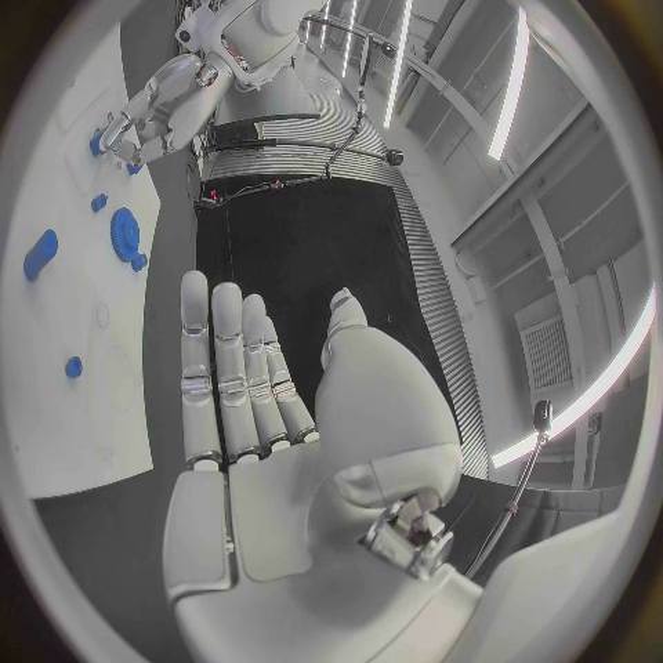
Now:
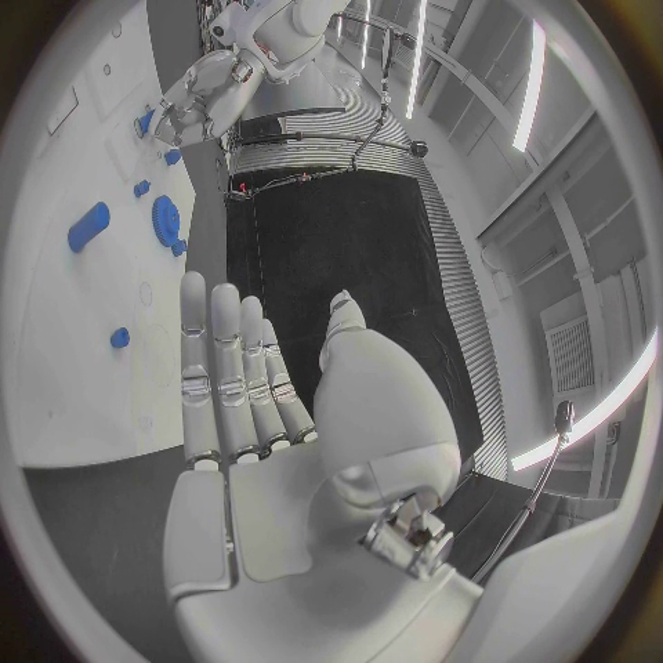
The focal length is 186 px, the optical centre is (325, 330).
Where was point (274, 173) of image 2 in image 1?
[247, 180]
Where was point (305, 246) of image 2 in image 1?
[278, 255]
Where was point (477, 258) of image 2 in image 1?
[451, 265]
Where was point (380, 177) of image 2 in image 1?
[355, 185]
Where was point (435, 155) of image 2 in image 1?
[411, 164]
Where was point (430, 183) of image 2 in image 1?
[405, 191]
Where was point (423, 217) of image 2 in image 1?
[397, 225]
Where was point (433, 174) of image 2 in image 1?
[408, 183]
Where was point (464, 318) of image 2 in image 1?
[440, 323]
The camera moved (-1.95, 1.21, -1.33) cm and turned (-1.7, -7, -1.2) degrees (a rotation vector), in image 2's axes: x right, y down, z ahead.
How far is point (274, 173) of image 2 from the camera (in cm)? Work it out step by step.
Same point in image 1: (247, 180)
Lens distortion: too large to triangulate
Depth by eye ≈ 86.7 cm
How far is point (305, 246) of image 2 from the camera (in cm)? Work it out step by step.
Same point in image 1: (278, 255)
Lens distortion: too large to triangulate
Depth by eye ≈ 95.2 cm
